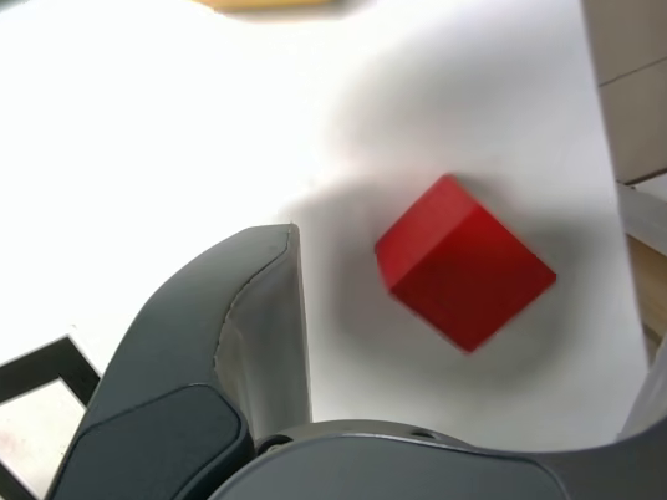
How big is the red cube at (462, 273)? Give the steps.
Actual size ≈ 5.3 cm
Opposite edges: (402, 216), (510, 319)
Size in the image = √((510 − 402)² + (319 − 216)²) = 149 px
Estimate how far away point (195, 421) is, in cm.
6.9
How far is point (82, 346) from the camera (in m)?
0.217
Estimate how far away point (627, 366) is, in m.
0.217
